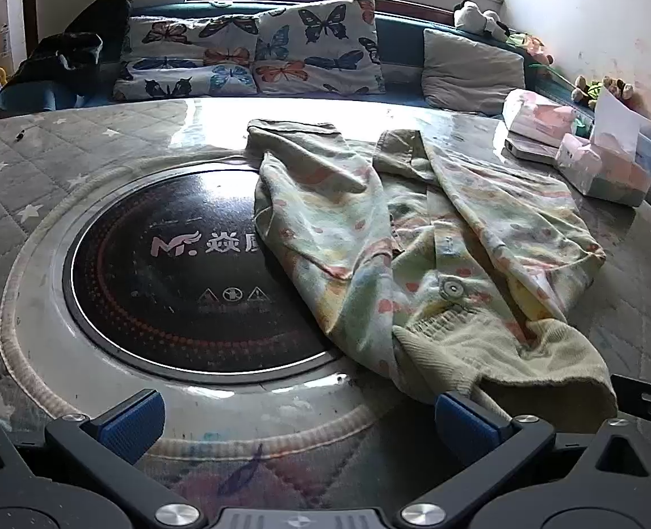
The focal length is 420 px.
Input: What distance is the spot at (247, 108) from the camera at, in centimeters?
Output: 53.0
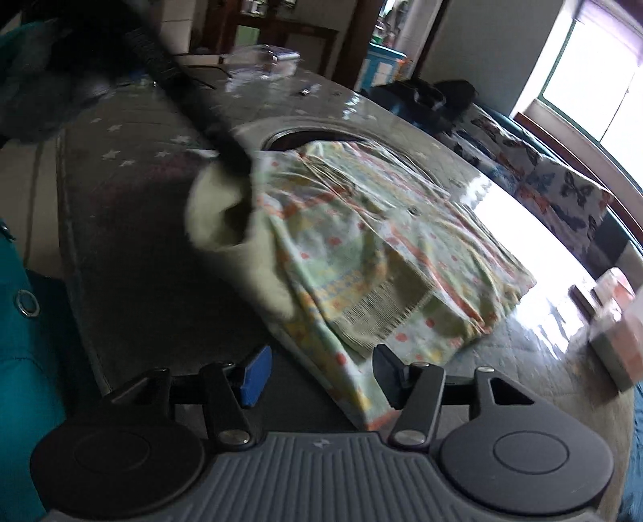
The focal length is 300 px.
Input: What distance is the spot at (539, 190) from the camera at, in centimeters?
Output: 141.5
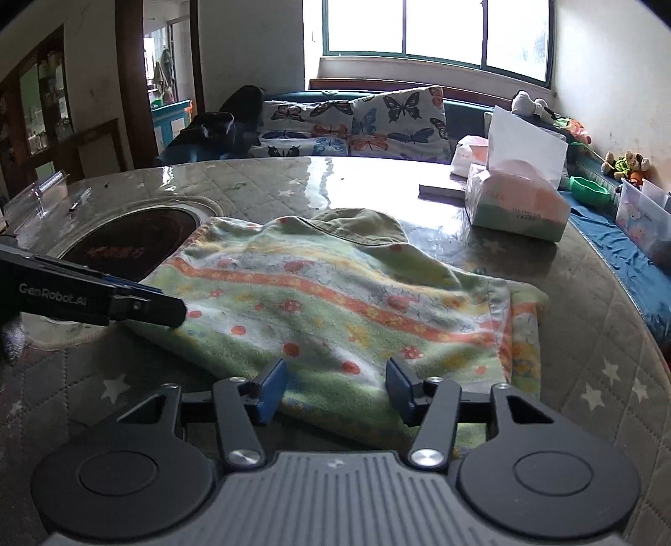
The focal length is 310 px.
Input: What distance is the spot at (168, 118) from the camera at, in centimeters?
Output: 272.6
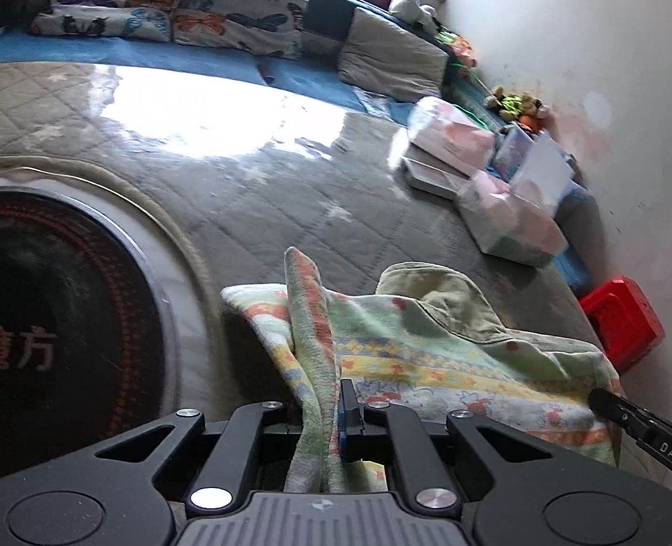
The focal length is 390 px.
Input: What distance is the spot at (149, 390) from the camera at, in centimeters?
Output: 16.5
